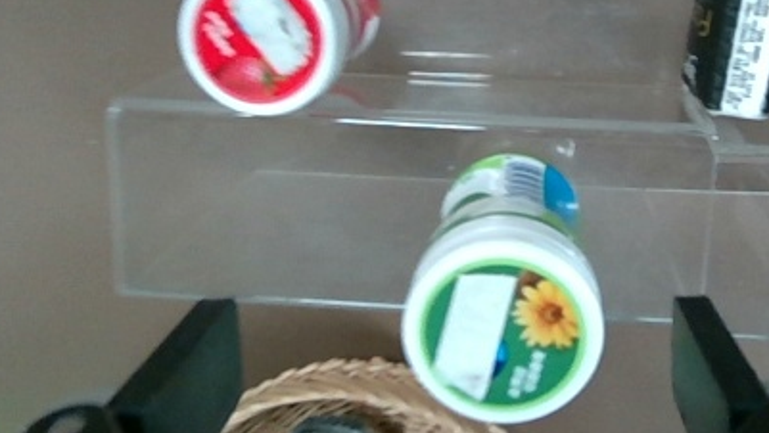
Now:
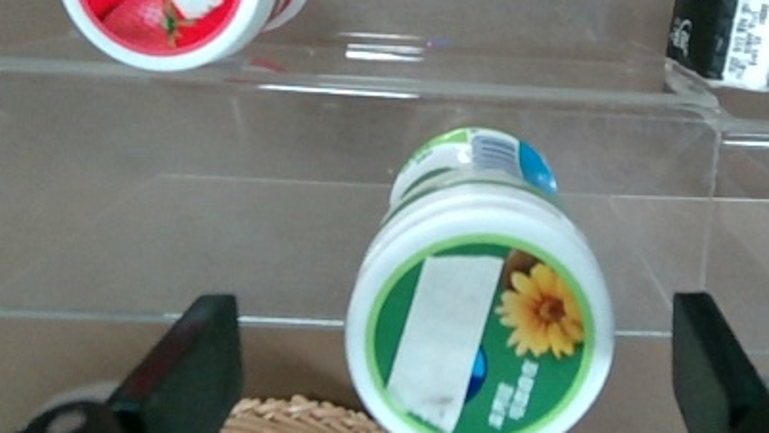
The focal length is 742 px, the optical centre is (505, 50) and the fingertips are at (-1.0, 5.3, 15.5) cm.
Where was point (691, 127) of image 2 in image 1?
[690, 151]
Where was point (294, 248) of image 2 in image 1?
[368, 247]
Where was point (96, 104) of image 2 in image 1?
[212, 134]
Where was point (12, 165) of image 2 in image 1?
[149, 181]
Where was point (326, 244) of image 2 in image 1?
[394, 245]
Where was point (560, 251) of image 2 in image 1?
[560, 271]
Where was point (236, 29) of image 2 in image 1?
[318, 83]
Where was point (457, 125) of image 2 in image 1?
[497, 150]
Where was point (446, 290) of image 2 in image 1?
[474, 298]
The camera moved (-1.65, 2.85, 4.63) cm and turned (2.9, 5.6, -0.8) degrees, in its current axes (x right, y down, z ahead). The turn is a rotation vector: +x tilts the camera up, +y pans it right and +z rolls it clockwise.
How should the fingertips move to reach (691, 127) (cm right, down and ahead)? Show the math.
Same point in image 1: (690, 151)
Lens distortion: small
With the camera's turn undone = (690, 151) rotated by (-2.9, -5.6, 0.8) degrees = (614, 189)
Disparity in x = 614 − 691 = -77 px
Pixels from centre = 614 − 505 = 109 px
Depth = (focal length × move right − pixels from centre × move ahead) / disparity = (742 × (-1.65) − 109 × 4.63) / (-77) = (-1224.3 − 504.67) / (-77) = -1728.97 / (-77) = 22.5 cm
Right of the camera = (x − centre x) × depth / focal length = (691 − 505) × 22.5 / 742 = 5.6 cm
Down from the camera = (y − centre y) × depth / focal length = (127 − 50) × 22.5 / 742 = 2.3 cm
From the fingertips = (right, down, depth) − fingertips = (5.6, 2.3, 22.5) − (-1.0, 5.3, 15.5) = (6.6, -3.0, 7.0) cm
Between the fingers? no
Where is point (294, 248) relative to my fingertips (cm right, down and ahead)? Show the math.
Same point in image 1: (368, 247)
Lens distortion: small
With the camera's turn undone = (368, 247) rotated by (-2.9, -5.6, 0.8) degrees = (286, 290)
Disparity in y = 290 − 248 = 42 px
Pixels from centre = 290 − 50 = 240 px
Depth = (focal length × move down − pixels from centre × move ahead) / disparity = (742 × 2.85 − 240 × 4.63) / 42 = (2114.7 − 1111.2) / 42 = 1003.5 / 42 = 23.9 cm
Right of the camera = (x − centre x) × depth / focal length = (294 − 505) × 23.9 / 742 = -6.8 cm
Down from the camera = (y − centre y) × depth / focal length = (248 − 50) × 23.9 / 742 = 6.4 cm
From the fingertips = (right, down, depth) − fingertips = (-6.8, 6.4, 23.9) − (-1.0, 5.3, 15.5) = (-5.8, 1.1, 8.4) cm
Between the fingers? no
